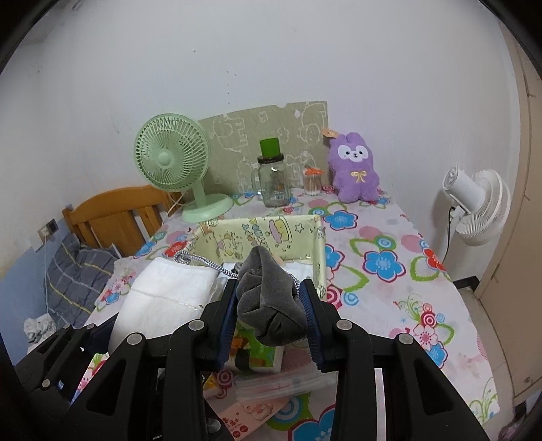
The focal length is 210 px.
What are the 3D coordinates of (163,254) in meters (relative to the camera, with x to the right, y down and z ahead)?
(-0.266, 0.054, 0.471)

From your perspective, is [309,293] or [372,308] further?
[372,308]

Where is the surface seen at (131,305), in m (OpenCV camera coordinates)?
(-0.090, 0.047, 0.107)

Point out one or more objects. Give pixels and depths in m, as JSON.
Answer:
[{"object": "yellow fabric bin", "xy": [304, 234], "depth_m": 0.325}]

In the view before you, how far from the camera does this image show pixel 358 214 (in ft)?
1.58

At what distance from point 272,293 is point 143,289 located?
0.09m

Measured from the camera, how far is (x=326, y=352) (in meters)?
0.07

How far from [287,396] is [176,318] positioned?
15.3cm

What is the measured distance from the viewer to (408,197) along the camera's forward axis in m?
0.66

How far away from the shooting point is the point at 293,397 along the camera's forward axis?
0.584ft

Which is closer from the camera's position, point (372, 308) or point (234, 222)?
point (372, 308)

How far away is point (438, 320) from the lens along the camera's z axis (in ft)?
0.68

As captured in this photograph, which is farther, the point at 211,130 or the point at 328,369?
the point at 211,130

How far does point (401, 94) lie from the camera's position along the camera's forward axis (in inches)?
18.40

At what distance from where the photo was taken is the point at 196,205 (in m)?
0.65

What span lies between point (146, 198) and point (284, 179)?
571 millimetres

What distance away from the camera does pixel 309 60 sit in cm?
46.2

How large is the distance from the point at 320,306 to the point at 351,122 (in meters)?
0.65
